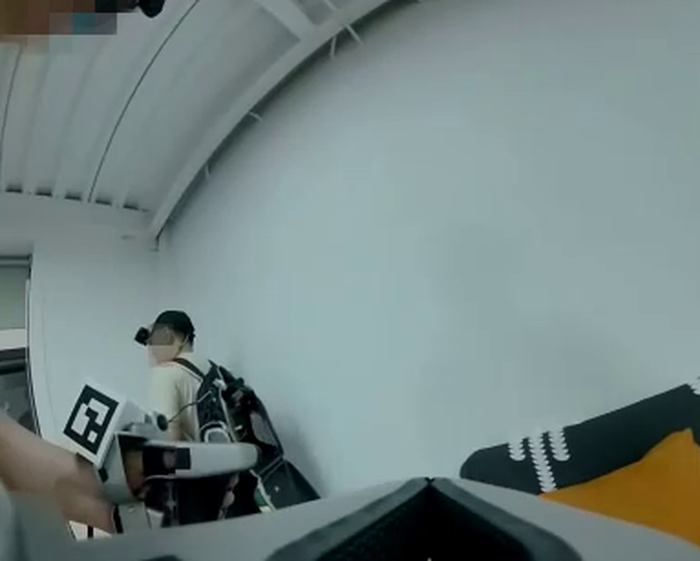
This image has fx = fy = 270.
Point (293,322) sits one thousand two hundred thirty millimetres from the camera.
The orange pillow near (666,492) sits one hundred ninety-seven millimetres from the camera.
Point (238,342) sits one thousand four hundred fifty-nine millimetres from the camera.
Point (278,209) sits one thousand four hundred one millimetres from the camera.
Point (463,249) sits eight hundred thirty-three millimetres from the camera.
